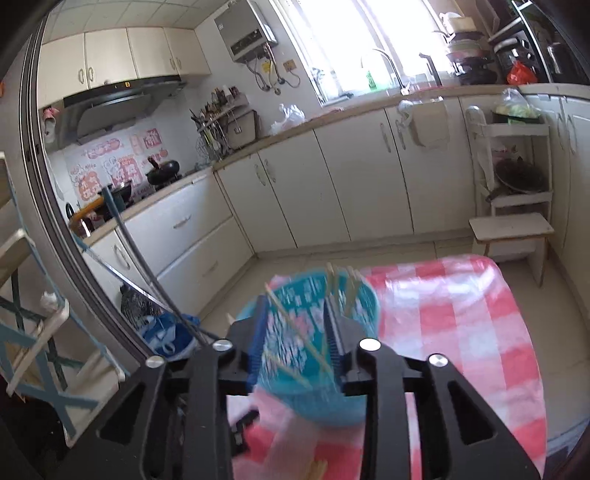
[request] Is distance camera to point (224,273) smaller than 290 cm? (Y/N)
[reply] Y
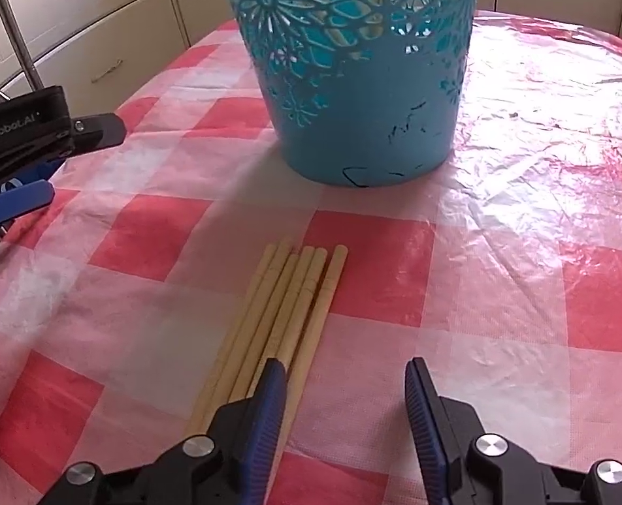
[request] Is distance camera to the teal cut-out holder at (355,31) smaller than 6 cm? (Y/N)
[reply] N
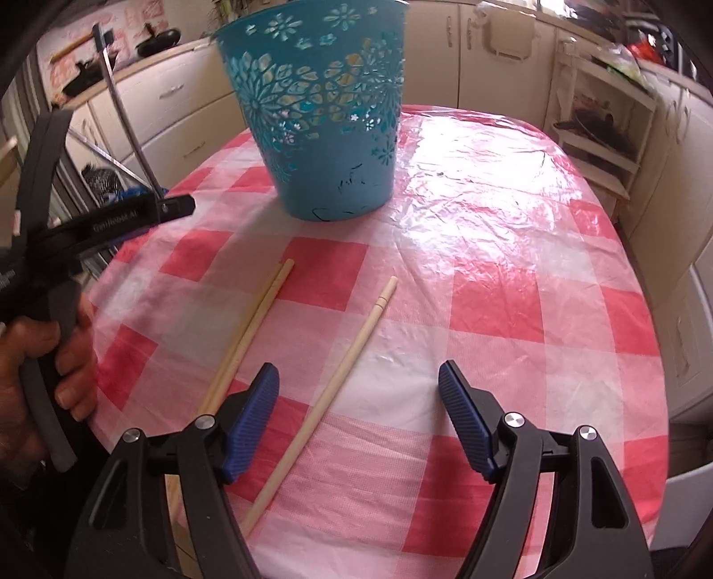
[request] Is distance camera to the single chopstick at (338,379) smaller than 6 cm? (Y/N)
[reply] N
